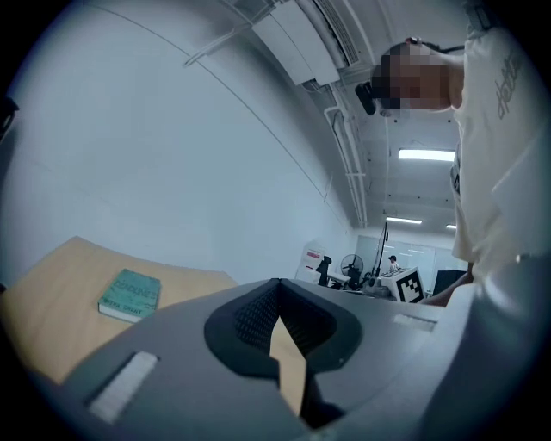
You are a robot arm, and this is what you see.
> Is point <176, 189> nearer to the camera than point <233, 102>, or the other way round?
point <176, 189>
> Is point <269, 154> nearer to the camera than point <384, 189>, or the other way round?
point <269, 154>
> Is point <279, 133> nearer to the camera than point <164, 223>, or the other way round?
point <164, 223>
> Along the viewing direction, how far away is point <243, 121> (centimetres)?
89.9 centimeters
> How far is point <243, 121> from point <176, 189> (centimetres)?
74.7 centimeters
> What is the true 3D distance from point <279, 133> to point <164, 223> (centimetres)?
128.9 centimeters
> What's the distance between point <269, 154> and point <233, 102> (centimetres)?
54.3 centimeters
